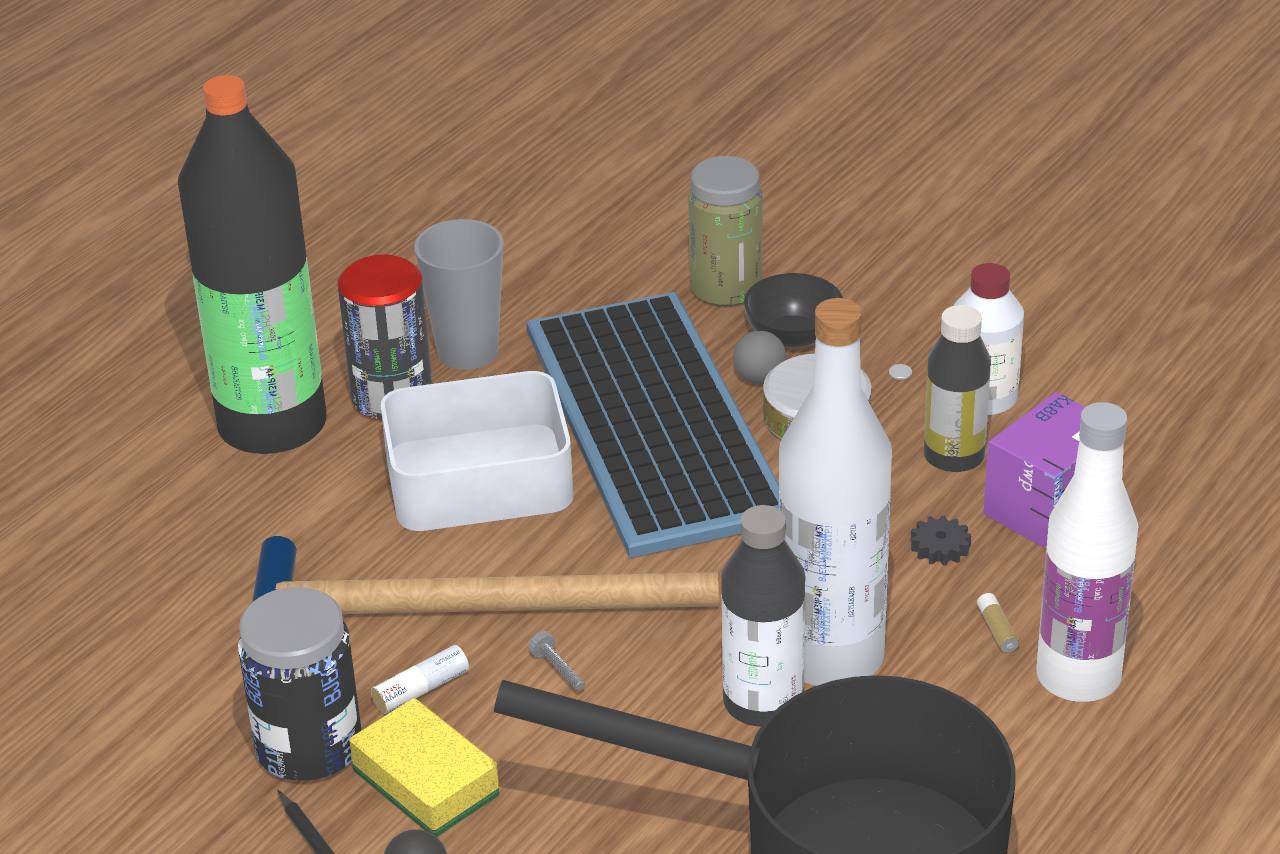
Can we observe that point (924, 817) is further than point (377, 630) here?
No

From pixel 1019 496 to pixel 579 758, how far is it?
39.8 centimetres

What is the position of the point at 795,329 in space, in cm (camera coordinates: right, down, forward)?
(12.6, -7.9, 220.1)

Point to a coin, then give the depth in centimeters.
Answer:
(900, 371), 220.4 centimeters

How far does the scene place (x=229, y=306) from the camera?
206.0 cm

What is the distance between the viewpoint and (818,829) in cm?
181.2

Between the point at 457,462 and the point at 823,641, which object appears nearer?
the point at 823,641

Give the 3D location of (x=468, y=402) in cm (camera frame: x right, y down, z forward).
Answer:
(-13.5, -1.9, 213.7)

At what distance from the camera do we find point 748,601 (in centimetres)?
182.4

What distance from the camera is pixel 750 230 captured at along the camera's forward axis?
88.14 inches

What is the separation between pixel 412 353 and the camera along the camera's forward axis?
2140 millimetres

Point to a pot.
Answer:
[835,765]

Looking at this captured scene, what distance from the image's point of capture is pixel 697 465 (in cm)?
209.4

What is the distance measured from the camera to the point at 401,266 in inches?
83.92

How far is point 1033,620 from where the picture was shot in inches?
77.60

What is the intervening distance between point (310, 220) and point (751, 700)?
740mm

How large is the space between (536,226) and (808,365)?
34.3 cm

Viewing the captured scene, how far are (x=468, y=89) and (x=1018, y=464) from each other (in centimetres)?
79.4

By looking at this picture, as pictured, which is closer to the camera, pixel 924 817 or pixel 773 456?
pixel 924 817
